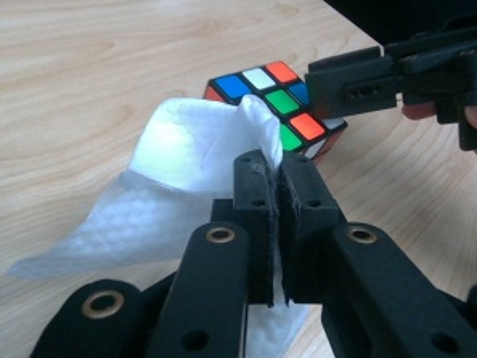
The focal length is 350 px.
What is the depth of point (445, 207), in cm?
26.0
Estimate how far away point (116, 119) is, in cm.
21.1
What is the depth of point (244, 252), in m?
0.07
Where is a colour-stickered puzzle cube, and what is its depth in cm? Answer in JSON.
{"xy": [309, 134], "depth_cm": 17.0}
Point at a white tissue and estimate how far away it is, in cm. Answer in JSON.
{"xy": [153, 204], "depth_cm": 11.0}
